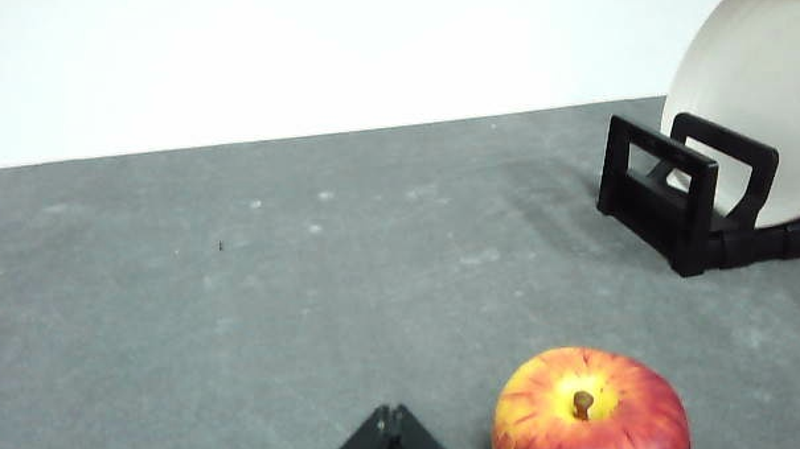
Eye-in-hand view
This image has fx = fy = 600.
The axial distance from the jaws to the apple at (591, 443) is 60 millimetres.
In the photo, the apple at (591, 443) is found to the right of the gripper.
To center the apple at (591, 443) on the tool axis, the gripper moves 68 millimetres right and 44 millimetres down.
